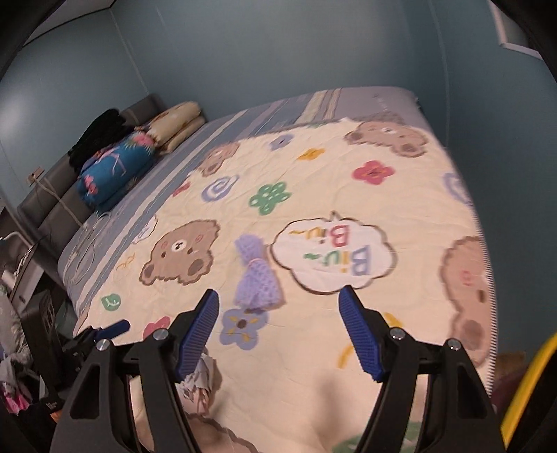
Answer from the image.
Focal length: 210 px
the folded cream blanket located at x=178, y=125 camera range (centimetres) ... 146.5
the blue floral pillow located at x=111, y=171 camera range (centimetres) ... 101.5
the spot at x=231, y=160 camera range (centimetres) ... 66.5
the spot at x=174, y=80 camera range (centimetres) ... 149.7
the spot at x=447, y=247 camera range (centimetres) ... 23.4
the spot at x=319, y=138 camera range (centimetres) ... 54.4
